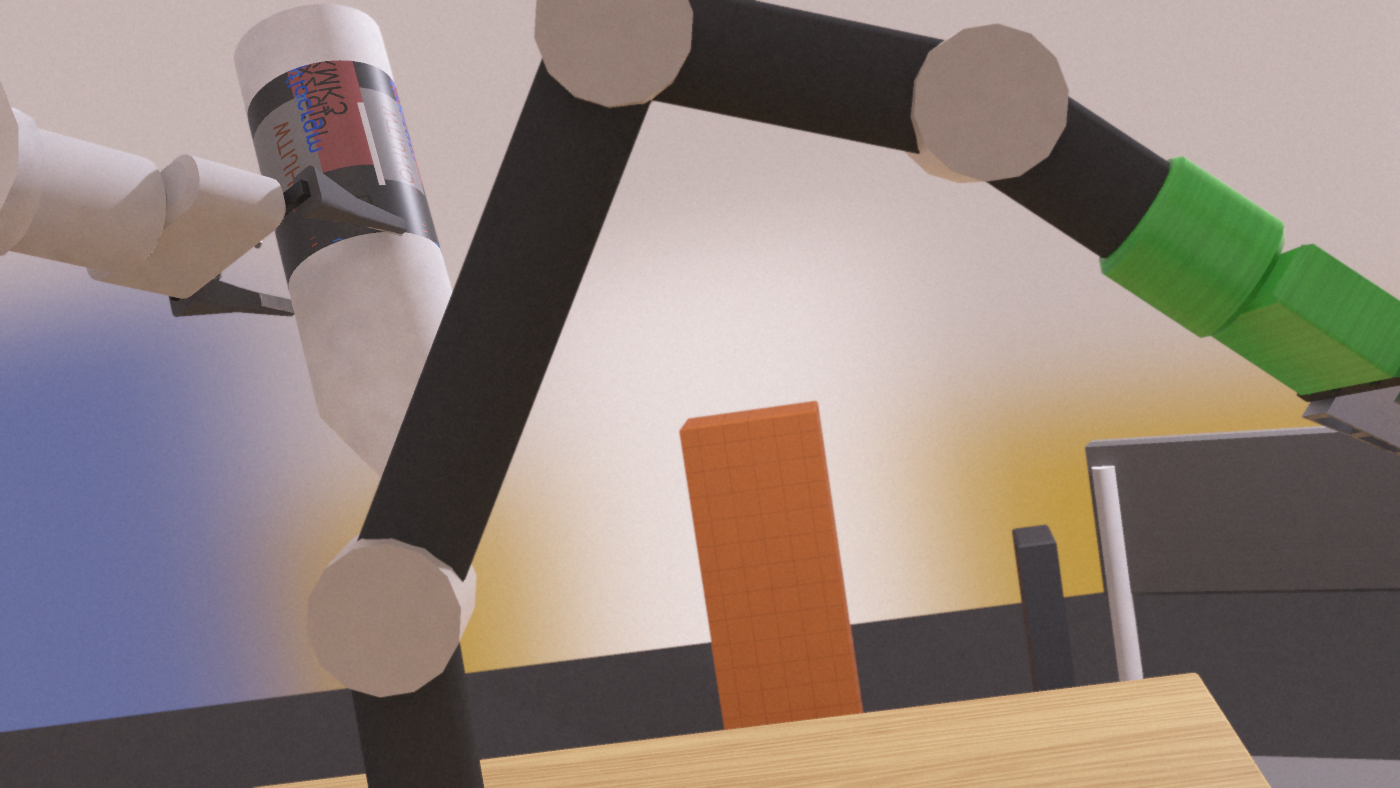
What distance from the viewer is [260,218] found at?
982 mm

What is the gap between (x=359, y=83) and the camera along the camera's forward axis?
110.1 cm

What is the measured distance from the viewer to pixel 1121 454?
7.550 ft

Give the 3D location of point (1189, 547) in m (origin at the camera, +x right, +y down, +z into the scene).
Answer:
(0.576, 0.181, 2.276)

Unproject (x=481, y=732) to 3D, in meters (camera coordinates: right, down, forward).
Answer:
(-0.533, 0.826, 4.716)

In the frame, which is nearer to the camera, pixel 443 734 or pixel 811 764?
pixel 443 734

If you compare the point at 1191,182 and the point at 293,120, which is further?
the point at 293,120

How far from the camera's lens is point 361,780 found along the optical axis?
1.069 meters

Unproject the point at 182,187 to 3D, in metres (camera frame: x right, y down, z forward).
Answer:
(-0.254, -0.101, 0.950)

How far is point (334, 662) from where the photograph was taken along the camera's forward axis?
0.686 meters

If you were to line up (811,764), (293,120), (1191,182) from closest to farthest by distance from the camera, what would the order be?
1. (1191,182)
2. (811,764)
3. (293,120)

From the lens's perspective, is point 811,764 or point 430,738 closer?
point 430,738

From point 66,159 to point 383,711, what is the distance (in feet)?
1.180

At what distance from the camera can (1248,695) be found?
4.079 metres

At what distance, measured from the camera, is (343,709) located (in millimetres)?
5164

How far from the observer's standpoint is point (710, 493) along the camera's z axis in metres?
3.832

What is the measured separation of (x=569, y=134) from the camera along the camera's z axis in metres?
0.678

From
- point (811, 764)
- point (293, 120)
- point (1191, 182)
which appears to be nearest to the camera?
point (1191, 182)

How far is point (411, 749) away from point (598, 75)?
0.250 m

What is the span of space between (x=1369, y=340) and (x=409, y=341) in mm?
528

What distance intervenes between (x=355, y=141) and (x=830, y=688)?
2.906 m

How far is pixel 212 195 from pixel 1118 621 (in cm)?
160.2

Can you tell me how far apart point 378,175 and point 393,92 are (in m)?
0.073
